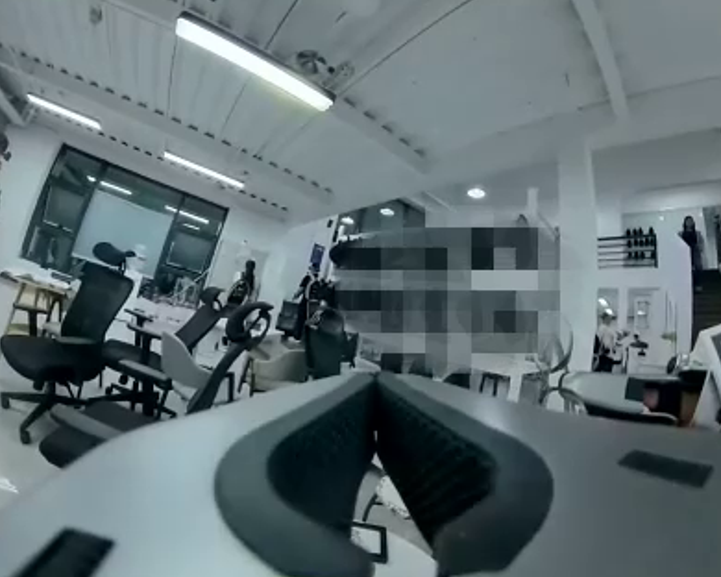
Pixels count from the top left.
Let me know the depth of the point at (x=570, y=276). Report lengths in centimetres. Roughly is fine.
Its depth is about 155 centimetres.
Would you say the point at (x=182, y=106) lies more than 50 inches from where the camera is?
Yes
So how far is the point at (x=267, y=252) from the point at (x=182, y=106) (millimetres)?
Best guess: 2812 millimetres.
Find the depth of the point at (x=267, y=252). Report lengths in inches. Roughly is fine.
Close to 191 inches.
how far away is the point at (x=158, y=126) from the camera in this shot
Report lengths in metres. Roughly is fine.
About 2.67 metres from the camera.
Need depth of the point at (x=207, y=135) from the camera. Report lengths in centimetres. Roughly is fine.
302 centimetres, roughly.
